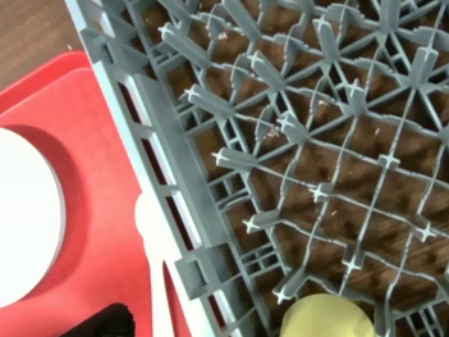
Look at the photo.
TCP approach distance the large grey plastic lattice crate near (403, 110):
27.3 centimetres
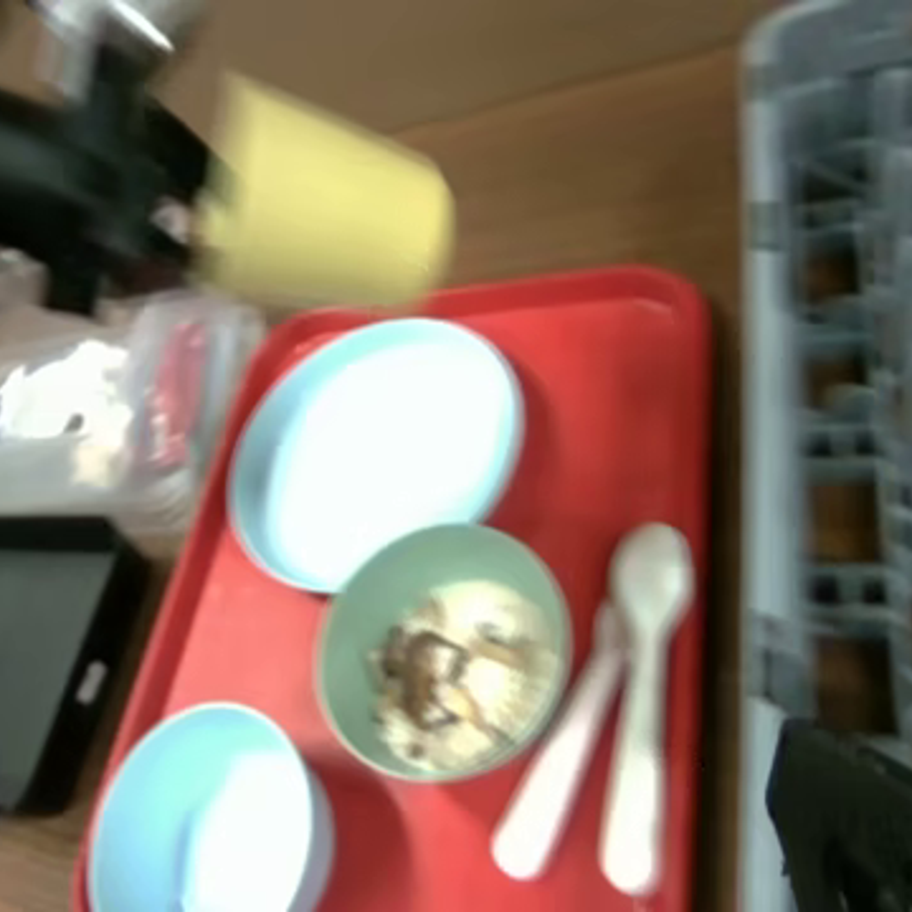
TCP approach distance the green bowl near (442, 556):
28.3 centimetres
